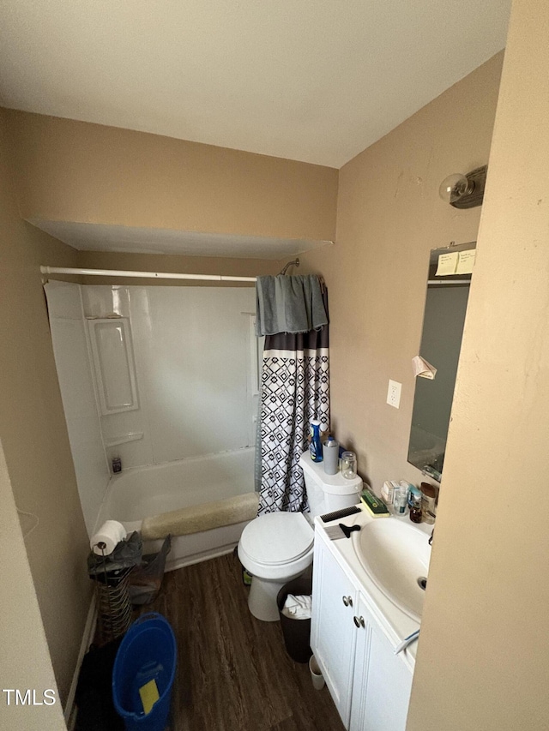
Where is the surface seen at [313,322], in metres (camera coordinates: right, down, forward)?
(0.24, -0.27, 1.77)

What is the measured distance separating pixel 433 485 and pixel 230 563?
1.57 metres

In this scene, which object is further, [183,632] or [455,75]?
[183,632]

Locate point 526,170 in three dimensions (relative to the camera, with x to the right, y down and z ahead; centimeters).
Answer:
(33, -26, 37)

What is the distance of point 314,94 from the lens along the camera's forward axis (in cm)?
103

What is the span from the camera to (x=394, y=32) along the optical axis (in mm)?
796

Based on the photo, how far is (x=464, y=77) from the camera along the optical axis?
0.93 metres

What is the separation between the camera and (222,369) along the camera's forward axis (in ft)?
8.50

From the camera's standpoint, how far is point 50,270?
1.42 m

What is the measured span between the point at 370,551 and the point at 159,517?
142 cm

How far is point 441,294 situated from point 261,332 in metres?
1.03

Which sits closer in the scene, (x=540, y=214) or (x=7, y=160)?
(x=540, y=214)

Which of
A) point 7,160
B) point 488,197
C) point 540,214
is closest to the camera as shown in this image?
point 540,214

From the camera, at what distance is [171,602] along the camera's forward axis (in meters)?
1.74

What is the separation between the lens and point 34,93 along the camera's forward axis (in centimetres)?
103

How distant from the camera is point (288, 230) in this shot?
5.14 ft

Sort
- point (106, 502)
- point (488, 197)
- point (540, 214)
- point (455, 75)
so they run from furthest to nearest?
point (106, 502) > point (455, 75) > point (488, 197) > point (540, 214)

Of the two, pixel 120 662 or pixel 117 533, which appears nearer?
pixel 120 662

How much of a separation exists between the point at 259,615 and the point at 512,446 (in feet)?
6.07

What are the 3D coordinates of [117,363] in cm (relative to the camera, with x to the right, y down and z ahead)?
(-125, -1, 224)

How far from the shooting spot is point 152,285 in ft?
7.38

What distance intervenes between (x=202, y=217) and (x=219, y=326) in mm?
1162

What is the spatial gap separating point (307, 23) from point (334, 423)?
1719 millimetres
